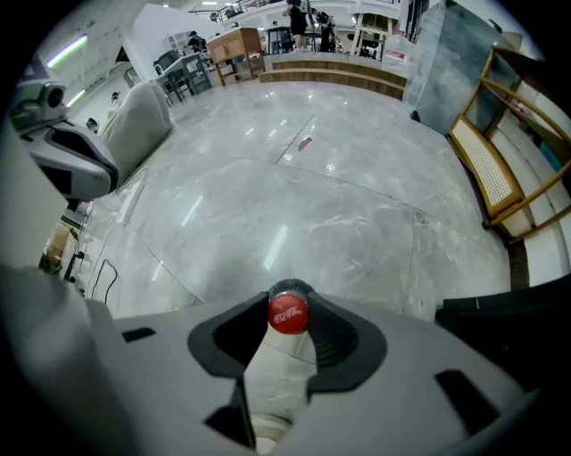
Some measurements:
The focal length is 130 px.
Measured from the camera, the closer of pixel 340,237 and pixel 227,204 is pixel 340,237.
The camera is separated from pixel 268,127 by 497 mm.
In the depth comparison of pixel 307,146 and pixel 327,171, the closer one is pixel 327,171.
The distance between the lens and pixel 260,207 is 327 mm.
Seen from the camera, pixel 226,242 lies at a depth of 297 mm.
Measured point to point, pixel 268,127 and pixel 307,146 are 230 mm apart.
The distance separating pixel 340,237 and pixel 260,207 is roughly 198 mm.
